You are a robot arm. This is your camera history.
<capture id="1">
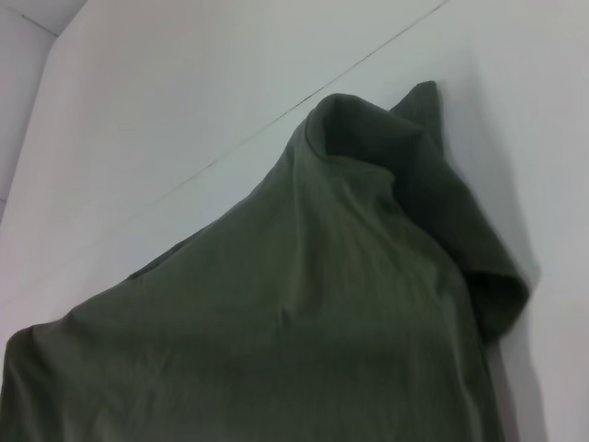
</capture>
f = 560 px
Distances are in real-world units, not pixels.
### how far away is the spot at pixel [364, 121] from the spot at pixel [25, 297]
Approximately 59.9 cm.

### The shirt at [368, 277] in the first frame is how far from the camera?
Estimated at 28.0 cm.

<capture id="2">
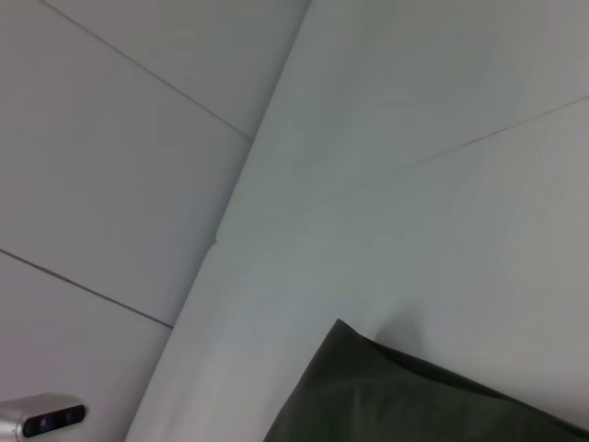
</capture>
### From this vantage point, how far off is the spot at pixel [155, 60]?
The depth is 99.8 cm.

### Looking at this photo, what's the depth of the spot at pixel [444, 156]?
About 52.4 cm from the camera.

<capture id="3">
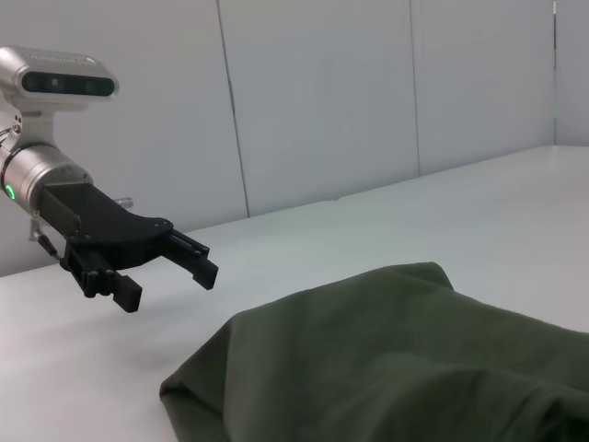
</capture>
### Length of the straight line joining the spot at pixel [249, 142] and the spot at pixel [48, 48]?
Just about 32.9 cm.

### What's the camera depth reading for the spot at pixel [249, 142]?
94.9 cm.

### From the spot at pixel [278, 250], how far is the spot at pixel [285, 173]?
Straight line: 28.4 cm.

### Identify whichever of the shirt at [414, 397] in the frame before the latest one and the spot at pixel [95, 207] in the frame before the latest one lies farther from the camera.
The spot at pixel [95, 207] in the frame before the latest one is deeper.

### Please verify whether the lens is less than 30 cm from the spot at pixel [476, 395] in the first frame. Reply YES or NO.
YES

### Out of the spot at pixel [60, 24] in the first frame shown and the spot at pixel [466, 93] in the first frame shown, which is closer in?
That would be the spot at pixel [466, 93] in the first frame shown.

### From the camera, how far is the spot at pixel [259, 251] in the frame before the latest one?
It's 77.6 cm away.

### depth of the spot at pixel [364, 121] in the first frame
28.4 cm from the camera.

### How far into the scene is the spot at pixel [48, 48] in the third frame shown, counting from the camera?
Around 78.1 cm.

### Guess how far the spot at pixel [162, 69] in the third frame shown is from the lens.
86.2 cm, roughly.

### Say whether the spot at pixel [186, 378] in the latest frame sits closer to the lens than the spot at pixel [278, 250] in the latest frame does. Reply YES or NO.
YES

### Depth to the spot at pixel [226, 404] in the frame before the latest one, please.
Looks like 63.7 cm.

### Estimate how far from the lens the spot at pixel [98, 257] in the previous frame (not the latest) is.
The spot at pixel [98, 257] in the previous frame (not the latest) sits about 88.9 cm away.

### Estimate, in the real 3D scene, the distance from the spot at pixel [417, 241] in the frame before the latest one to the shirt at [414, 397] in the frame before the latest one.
I'd say 16.4 cm.

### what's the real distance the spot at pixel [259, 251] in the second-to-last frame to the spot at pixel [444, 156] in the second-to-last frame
Roughly 33.3 cm.

